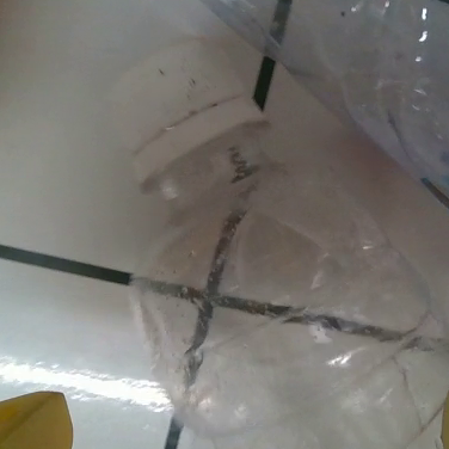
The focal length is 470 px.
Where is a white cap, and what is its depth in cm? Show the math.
Pixel: (186, 97)
Opposite edges: (123, 132), (237, 74)
Apparent size = √((237 − 123)² + (132 − 74)²) = 128 px
Physical size ≈ 3.5 cm
Depth = focal length × physical size ÷ apparent size = 470 × 3.5 ÷ 128 = 12.9 cm
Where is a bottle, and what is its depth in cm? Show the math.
Pixel: (308, 361)
Opposite edges: (154, 364), (384, 236)
Apparent size = √((384 − 154)² + (364 − 236)²) = 263 px
Physical size ≈ 7.9 cm
Depth = focal length × physical size ÷ apparent size = 470 × 7.9 ÷ 263 = 14.1 cm
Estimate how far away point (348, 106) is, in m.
0.134
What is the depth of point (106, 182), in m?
0.130
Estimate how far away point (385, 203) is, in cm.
14.0
